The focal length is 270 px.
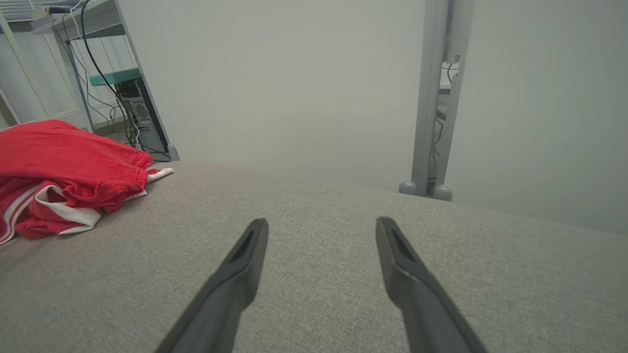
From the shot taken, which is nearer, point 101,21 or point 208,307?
point 208,307

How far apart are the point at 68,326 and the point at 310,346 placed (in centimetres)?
19.8

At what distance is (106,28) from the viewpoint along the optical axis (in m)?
1.123

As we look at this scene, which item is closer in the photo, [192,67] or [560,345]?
[560,345]

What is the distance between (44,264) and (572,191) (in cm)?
78.2

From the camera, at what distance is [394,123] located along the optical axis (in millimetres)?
587

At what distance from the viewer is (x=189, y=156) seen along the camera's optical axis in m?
1.103

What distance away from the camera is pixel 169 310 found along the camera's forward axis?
0.652ft

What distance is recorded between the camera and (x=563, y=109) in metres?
0.428

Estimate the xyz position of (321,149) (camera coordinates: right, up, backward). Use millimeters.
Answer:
(19, 71, -722)

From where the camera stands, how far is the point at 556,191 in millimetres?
474

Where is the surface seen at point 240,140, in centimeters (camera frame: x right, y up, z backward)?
(-23.8, 11.6, -88.5)

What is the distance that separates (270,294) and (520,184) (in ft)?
1.751

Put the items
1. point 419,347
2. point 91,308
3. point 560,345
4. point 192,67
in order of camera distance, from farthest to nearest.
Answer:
1. point 192,67
2. point 91,308
3. point 560,345
4. point 419,347

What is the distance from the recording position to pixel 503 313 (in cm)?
16.9

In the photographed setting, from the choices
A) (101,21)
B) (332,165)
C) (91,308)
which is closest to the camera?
(91,308)

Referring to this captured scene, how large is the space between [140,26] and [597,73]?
1.155 meters

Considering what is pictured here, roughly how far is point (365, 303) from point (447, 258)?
8.9 cm

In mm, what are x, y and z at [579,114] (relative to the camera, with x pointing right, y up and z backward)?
(425, 100, -417)

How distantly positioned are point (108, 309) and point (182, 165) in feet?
1.211

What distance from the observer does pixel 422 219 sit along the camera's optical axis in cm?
28.5

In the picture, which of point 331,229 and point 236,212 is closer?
point 331,229

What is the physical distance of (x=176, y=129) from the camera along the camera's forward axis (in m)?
1.062
